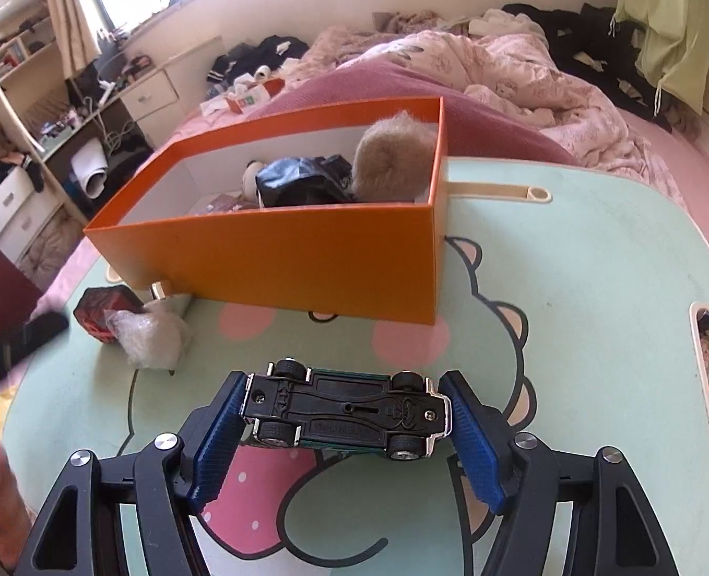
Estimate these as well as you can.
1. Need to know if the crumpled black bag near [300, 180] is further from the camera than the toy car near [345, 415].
Yes.
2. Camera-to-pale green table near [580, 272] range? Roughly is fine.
14 cm.
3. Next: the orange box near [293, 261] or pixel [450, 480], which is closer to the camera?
Pixel [450, 480].
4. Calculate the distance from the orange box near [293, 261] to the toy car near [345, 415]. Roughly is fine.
6 cm.
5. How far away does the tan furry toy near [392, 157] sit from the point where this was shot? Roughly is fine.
14 cm.
